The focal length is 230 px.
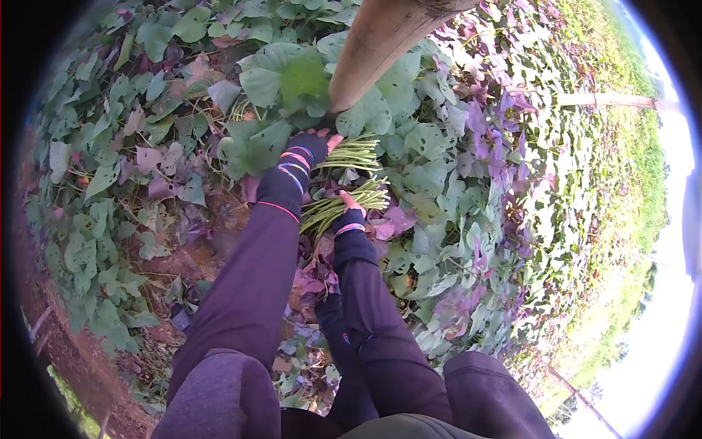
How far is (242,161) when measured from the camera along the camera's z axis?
17.42 inches

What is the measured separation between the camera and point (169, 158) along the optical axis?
0.491 meters

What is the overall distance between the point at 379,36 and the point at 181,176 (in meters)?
0.680

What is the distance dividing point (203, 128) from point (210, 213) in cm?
28.7

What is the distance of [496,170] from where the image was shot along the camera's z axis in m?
0.598

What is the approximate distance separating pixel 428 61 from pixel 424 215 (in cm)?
45.7

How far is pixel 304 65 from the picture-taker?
303mm

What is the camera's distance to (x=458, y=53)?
0.609 metres

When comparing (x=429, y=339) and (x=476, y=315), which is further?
(x=476, y=315)

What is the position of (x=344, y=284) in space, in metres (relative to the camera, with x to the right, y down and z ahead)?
(-0.022, 0.105, 0.382)

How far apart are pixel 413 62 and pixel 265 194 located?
0.391m

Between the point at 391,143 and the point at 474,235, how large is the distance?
38.4 centimetres

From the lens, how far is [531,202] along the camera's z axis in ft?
2.768

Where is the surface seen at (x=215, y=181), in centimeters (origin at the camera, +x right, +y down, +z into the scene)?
(-44.9, -13.6, 60.6)

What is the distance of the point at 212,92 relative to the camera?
0.465 m

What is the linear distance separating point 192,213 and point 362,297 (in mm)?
634

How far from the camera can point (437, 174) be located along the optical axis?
543mm

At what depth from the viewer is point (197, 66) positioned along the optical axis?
40.5 centimetres

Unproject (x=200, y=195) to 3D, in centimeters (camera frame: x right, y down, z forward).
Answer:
(-48.1, -9.0, 56.8)
